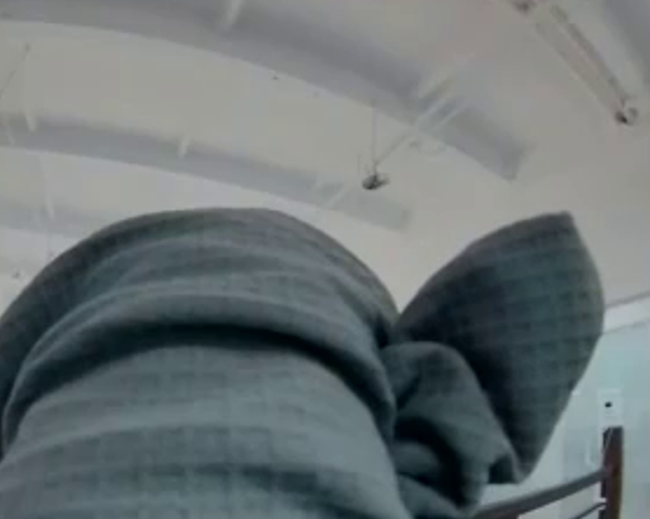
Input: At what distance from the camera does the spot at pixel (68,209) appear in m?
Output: ~3.51 metres
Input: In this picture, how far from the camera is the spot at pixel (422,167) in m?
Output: ~3.64 metres
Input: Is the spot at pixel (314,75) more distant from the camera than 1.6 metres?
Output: yep
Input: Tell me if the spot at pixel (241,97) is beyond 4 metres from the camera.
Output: nope
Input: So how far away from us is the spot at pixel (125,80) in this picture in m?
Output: ~2.32 metres
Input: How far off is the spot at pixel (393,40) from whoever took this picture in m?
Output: ~2.36 metres
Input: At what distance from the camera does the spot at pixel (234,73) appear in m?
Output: ~2.49 metres
